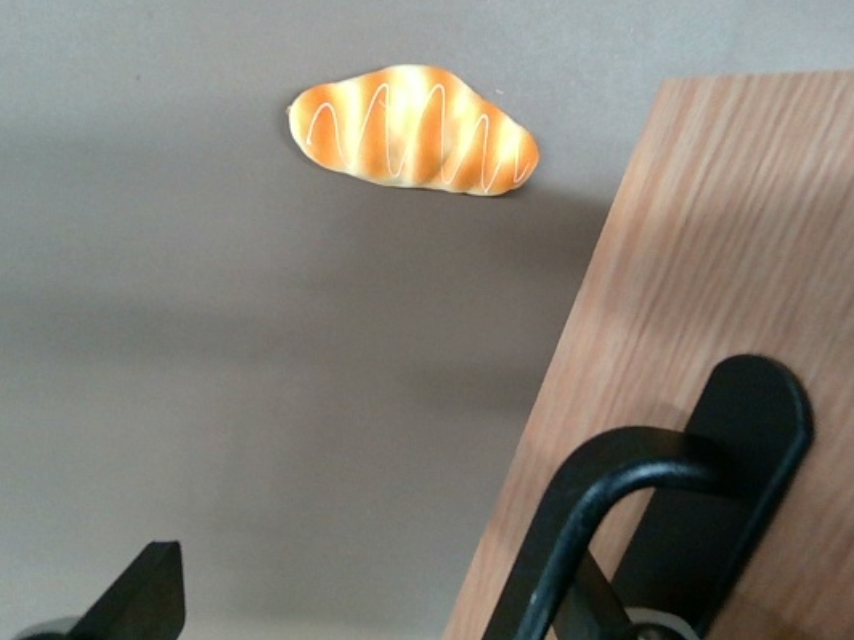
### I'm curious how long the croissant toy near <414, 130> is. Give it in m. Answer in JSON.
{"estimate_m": 0.13}

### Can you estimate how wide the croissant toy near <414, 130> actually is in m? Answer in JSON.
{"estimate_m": 0.06}

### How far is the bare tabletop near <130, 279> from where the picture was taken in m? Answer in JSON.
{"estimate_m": 0.36}

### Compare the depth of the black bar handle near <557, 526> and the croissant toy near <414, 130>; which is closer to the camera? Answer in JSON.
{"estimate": "black bar handle"}

